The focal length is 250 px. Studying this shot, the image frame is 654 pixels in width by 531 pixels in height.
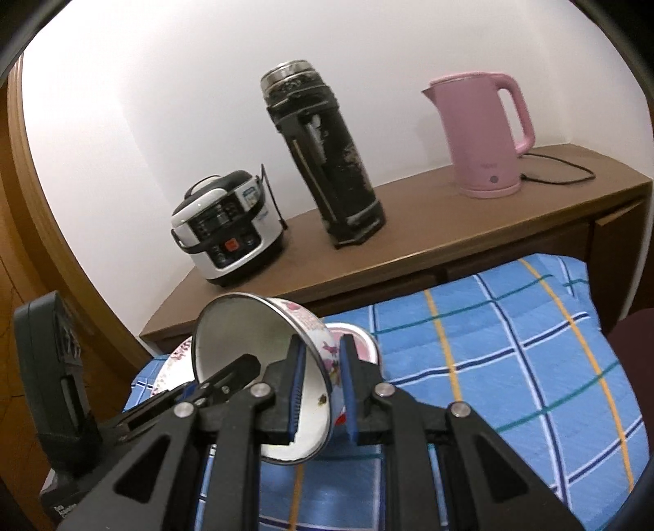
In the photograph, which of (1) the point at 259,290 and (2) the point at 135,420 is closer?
(2) the point at 135,420

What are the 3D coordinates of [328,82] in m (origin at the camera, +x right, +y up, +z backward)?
(0.023, 0.518, -0.507)

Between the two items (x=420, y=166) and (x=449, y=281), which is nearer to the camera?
(x=449, y=281)

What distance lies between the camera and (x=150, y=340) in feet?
1.763

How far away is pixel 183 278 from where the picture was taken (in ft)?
2.489

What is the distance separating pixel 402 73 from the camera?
0.462 m

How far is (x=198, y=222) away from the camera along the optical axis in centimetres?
41.6

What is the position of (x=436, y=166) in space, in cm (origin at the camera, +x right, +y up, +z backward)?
(32.8, 31.8, -59.8)

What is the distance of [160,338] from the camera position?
0.526m

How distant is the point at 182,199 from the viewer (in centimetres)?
73.4

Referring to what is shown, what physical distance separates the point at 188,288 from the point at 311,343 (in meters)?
0.651

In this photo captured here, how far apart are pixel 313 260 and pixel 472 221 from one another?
0.277 metres

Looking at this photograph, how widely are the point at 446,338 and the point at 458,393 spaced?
0.071m

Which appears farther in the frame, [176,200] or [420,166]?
[176,200]

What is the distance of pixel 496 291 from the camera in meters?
0.264

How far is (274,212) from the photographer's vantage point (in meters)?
0.522

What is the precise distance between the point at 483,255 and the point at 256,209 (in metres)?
0.401

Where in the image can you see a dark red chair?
(633, 347)
